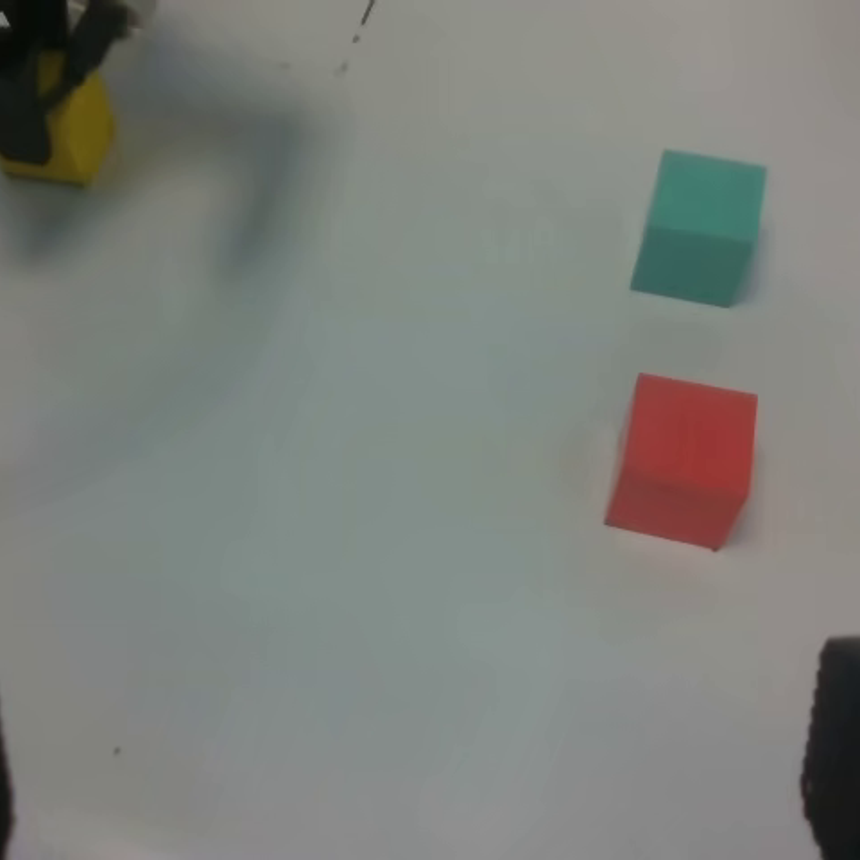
The yellow block at (79, 124) lies roughly 39.3 cm from the fingertips.
Measured from the fingertips, the teal cube is 33.0 cm away.
In the pointing direction, the distance still to close between the jaws and the red block at (688, 447) is 22.4 cm.
To bring the tool in line with the red block at (688, 447), nudge it right.
